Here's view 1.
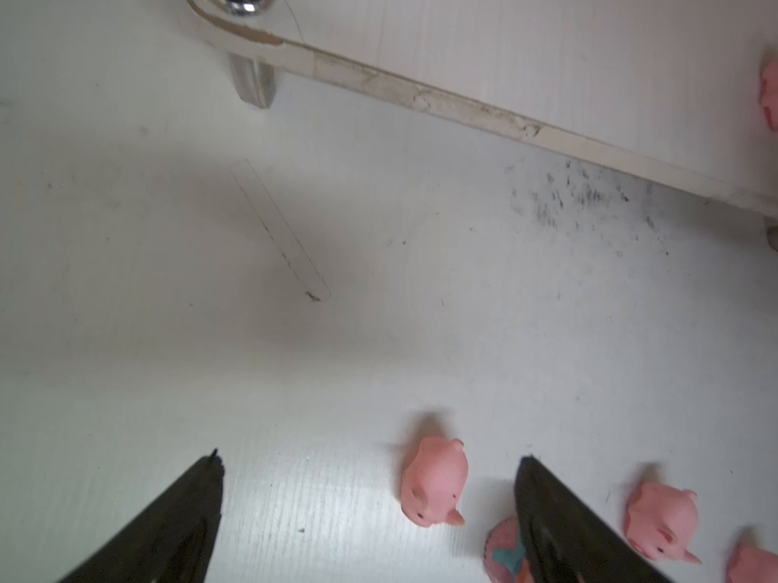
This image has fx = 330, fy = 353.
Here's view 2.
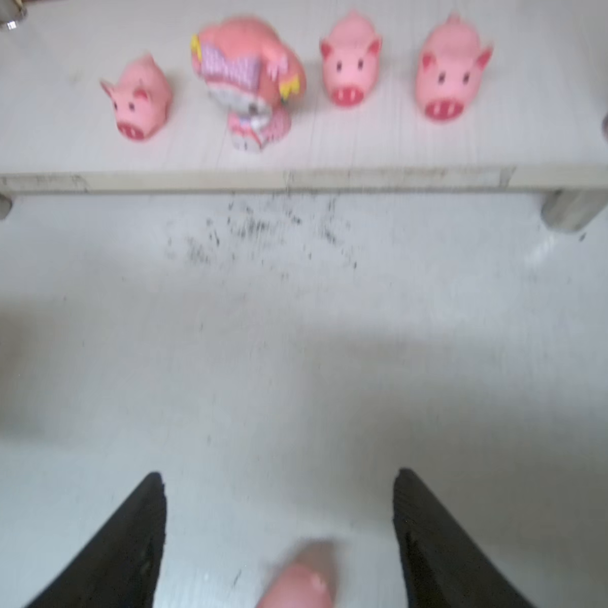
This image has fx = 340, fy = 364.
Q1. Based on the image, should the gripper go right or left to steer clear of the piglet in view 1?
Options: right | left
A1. left

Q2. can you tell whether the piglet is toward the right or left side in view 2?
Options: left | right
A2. left

